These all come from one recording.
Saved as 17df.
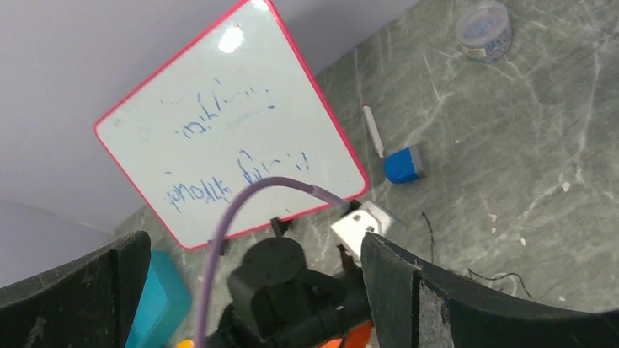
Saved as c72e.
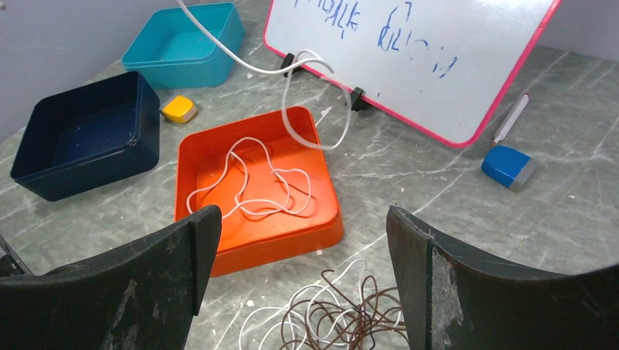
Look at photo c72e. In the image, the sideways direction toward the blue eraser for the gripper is right.
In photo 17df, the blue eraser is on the right.
